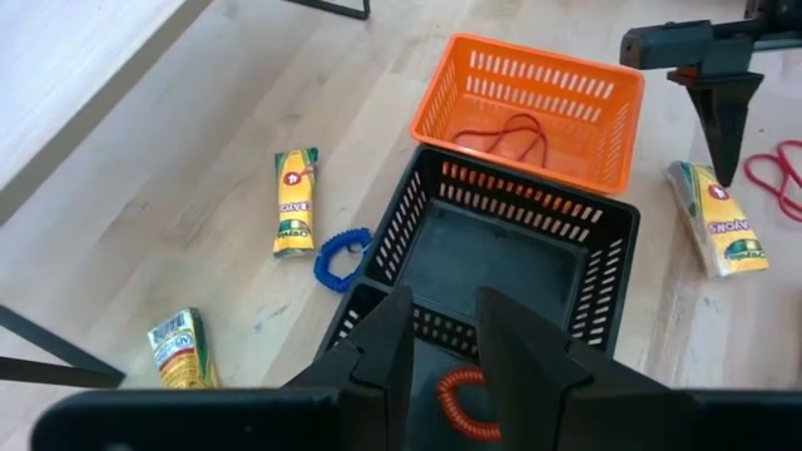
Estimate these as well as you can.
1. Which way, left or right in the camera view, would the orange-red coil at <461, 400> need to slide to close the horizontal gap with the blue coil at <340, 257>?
left
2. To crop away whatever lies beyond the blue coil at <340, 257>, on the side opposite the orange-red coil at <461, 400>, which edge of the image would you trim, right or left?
left
